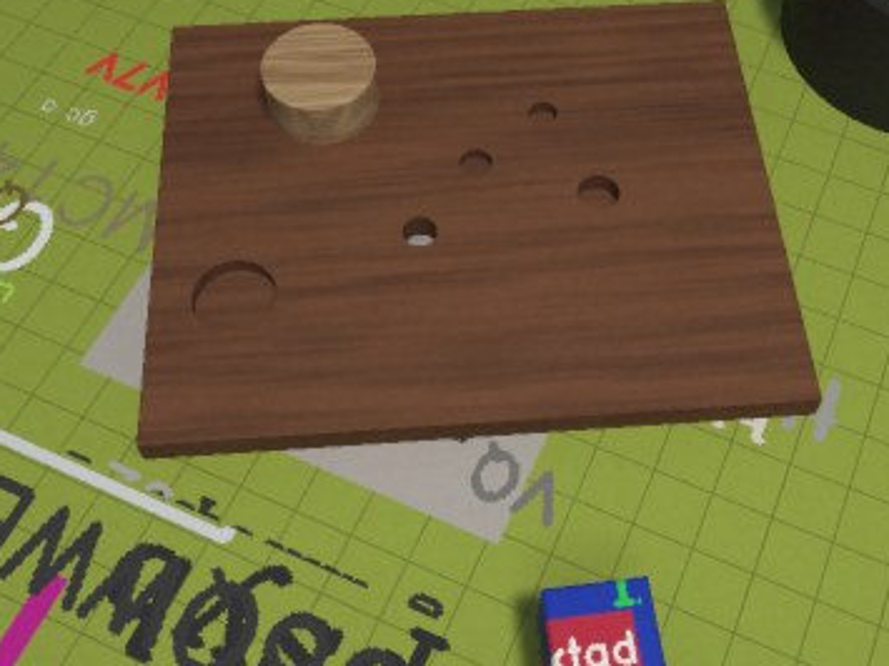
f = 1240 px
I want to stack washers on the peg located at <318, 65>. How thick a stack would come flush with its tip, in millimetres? 16 millimetres.
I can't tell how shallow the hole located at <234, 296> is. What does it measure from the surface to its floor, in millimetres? 6 millimetres.
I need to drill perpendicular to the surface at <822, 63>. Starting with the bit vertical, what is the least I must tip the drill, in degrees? 90°.
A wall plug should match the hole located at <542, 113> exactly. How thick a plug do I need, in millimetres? 9 millimetres.
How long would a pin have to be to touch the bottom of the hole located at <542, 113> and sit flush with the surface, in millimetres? 5 millimetres.
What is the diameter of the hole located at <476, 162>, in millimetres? 10 millimetres.
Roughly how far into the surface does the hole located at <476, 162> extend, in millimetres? 5 millimetres.
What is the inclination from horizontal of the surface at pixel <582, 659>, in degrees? 0°.
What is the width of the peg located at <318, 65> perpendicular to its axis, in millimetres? 35 millimetres.
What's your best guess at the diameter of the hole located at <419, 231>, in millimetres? 10 millimetres.
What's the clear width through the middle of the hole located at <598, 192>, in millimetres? 13 millimetres.
